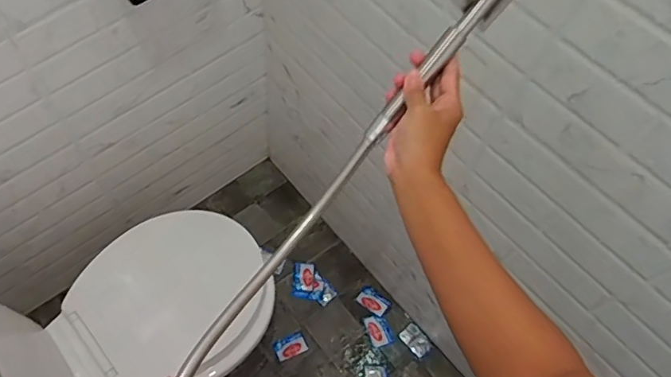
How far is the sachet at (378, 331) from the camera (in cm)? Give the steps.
Opposite edges: (372, 315), (384, 346)
Real size: about 9.4 cm
Apparent size = sqrt((384 - 372)^2 + (346 - 315)^2) = 33 px
Focal length: about 520 px
Depth = focal length * real size / apparent size = 520 * 9.4 / 33 = 148.1 cm
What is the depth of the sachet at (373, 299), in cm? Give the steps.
Opposite edges: (360, 290), (388, 311)
Real size: about 10.2 cm
Apparent size = sqrt((388 - 360)^2 + (311 - 290)^2) = 35 px
Depth = focal length * real size / apparent size = 520 * 10.2 / 35 = 151.5 cm
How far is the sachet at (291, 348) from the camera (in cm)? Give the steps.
Opposite edges: (275, 354), (305, 340)
Real size: about 9.6 cm
Apparent size = sqrt((305 - 275)^2 + (354 - 340)^2) = 33 px
Depth = focal length * real size / apparent size = 520 * 9.6 / 33 = 151.3 cm
